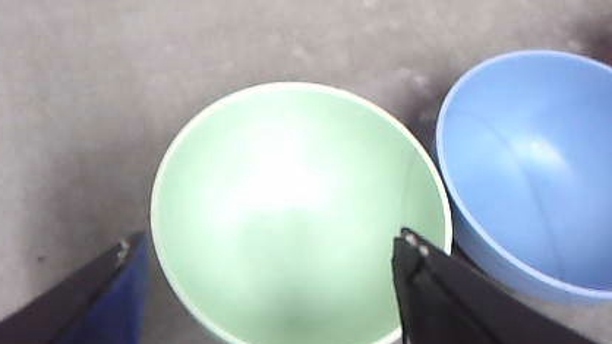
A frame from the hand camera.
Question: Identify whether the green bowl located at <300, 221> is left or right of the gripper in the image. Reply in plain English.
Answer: Compared with the jaws, the green bowl located at <300, 221> is off to the right.

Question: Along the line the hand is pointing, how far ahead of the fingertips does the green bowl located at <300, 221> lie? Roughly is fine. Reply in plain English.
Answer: The forward offset of the green bowl located at <300, 221> from the gripper's fingertips along the tool axis is 24 centimeters.

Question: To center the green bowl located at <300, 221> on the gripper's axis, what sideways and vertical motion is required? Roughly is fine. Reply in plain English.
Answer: In gripper coordinates, pointing the fingers straight at the green bowl located at <300, 221> calls for a shift of 2 centimeters to the right and 13 centimeters down.

